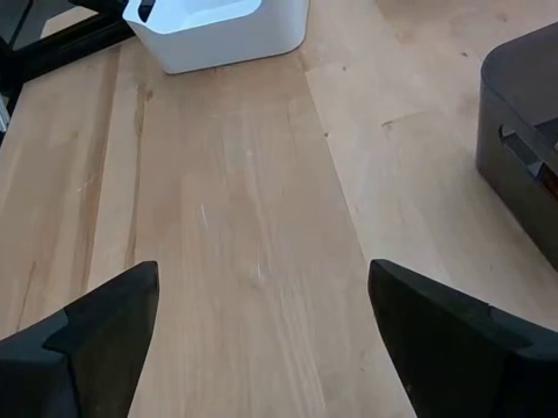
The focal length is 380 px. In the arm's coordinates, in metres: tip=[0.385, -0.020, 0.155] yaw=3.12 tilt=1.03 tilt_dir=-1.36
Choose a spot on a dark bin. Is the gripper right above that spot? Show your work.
Dark bin: pixel (533, 67)
Where the gripper would land: (340, 383)
Offset right in the image ~ 0.144 m
Offset up in the image ~ 0.144 m
Image right, in the arm's axes = (cos(yaw), sin(yaw)) = (cos(3.12), sin(3.12)) = (-1.000, 0.022)
Image up, in the arm's axes = (-sin(yaw), cos(yaw)) = (-0.022, -1.000)
Move = offset right * image right + offset up * image up = 0.144 * (-1.000, 0.022) + 0.144 * (-0.022, -1.000) = (-0.147, -0.141) m
Goal = tip + move = (0.385, -0.020) + (-0.147, -0.141) = (0.238, -0.161) m
Length of the move = sqrt((-0.147)**2 + (-0.141)**2) = 0.204 m
Lined up (within 0.02 m)? 0.204 >= 0.02, so no
